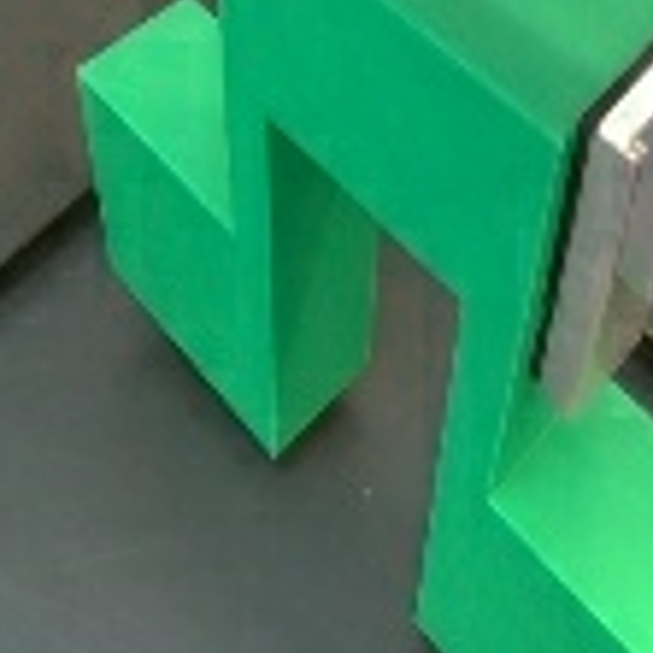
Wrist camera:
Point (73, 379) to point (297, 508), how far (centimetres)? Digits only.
6.4

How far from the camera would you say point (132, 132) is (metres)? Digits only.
0.202

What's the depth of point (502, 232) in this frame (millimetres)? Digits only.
126

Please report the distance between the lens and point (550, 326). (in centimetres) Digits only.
13.7

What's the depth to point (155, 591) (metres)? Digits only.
0.197

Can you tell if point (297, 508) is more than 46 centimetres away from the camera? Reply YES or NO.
NO

